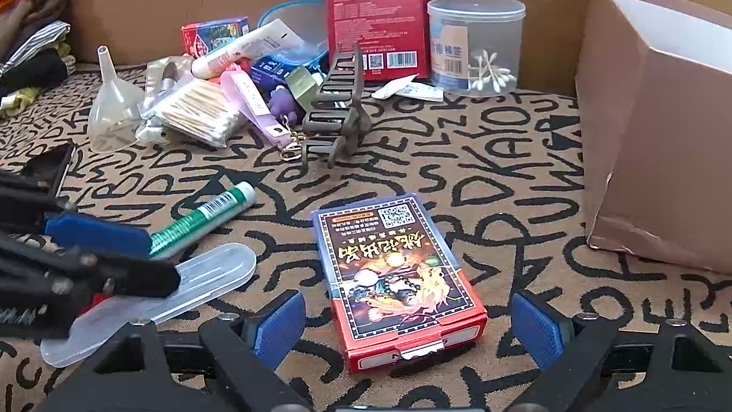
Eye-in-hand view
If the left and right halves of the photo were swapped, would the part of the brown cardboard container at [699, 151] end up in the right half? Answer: no
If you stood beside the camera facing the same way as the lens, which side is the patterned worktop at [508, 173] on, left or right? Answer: right
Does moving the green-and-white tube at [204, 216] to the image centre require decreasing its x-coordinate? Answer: no
